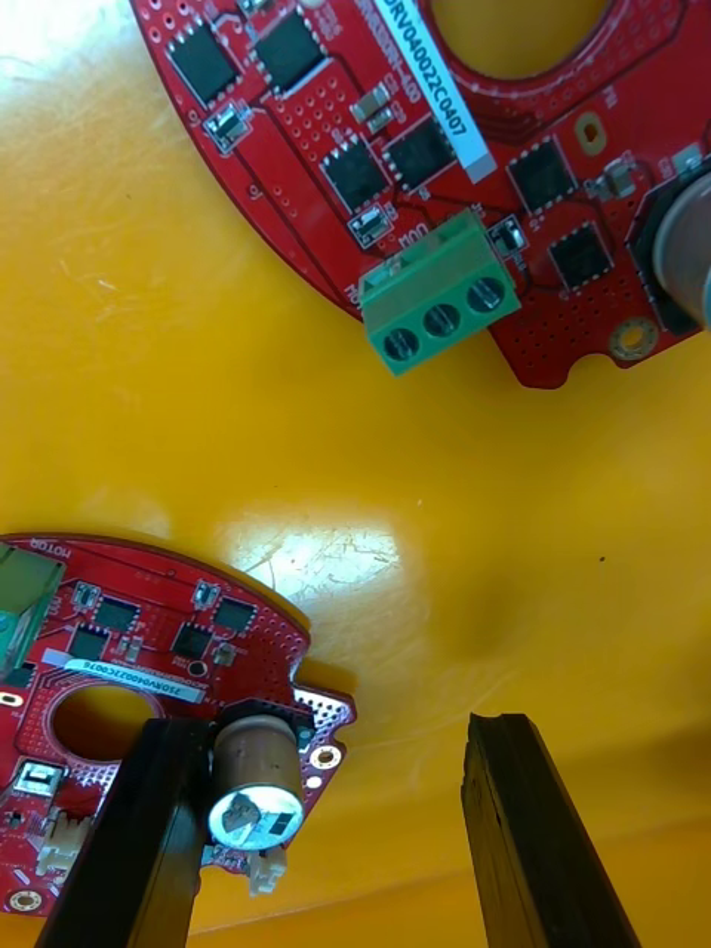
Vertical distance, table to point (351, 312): 0 millimeters.
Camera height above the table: 77 millimeters.
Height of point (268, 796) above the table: 22 millimeters.
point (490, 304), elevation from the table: 18 millimeters.
